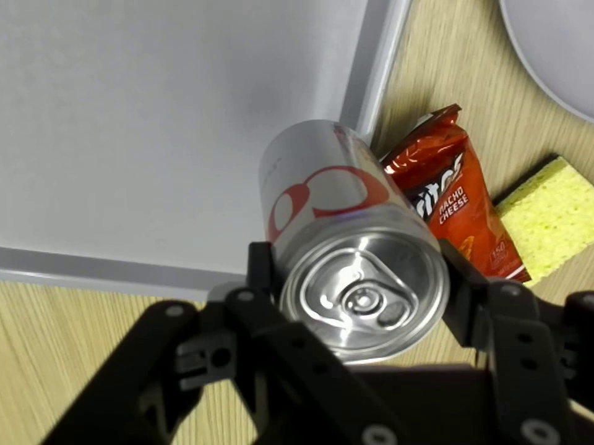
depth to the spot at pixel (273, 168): 194 mm
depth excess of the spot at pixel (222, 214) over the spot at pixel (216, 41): 66 mm
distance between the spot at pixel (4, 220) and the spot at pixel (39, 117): 92 mm
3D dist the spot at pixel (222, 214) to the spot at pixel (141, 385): 242 mm
